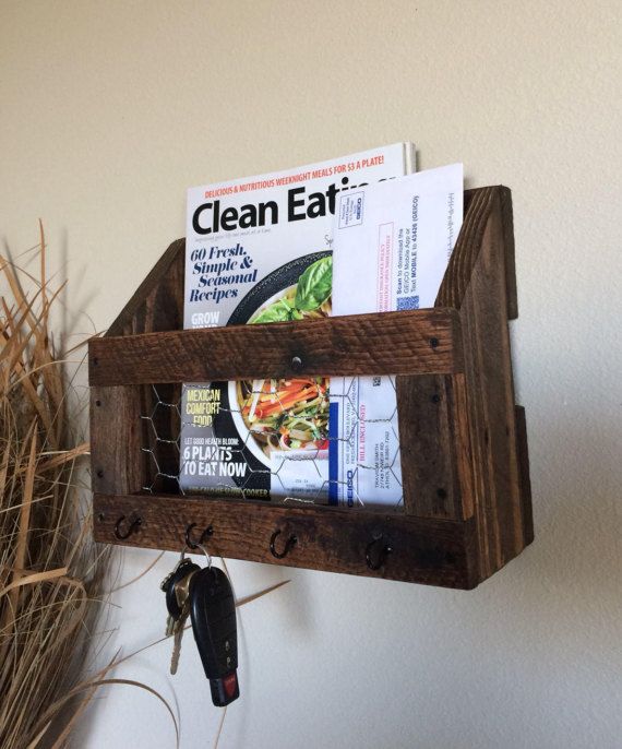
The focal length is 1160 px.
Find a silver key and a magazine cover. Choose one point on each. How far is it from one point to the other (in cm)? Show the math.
Silver key: pixel (181, 619), depth ≈ 84.1 cm
Magazine cover: pixel (255, 287), depth ≈ 89.8 cm
Offset in the image plane ≈ 25.0 cm
Depth offset = 89.8 - 84.1 = 5.7 cm
Distance = √(offset in the image plane² + depth offset²) = √(25.0² + 5.7²) = 25.6 cm
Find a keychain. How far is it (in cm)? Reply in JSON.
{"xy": [206, 622], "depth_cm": 81.4}
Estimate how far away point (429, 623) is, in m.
0.866
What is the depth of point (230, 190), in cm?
92.8
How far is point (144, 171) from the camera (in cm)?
105.0
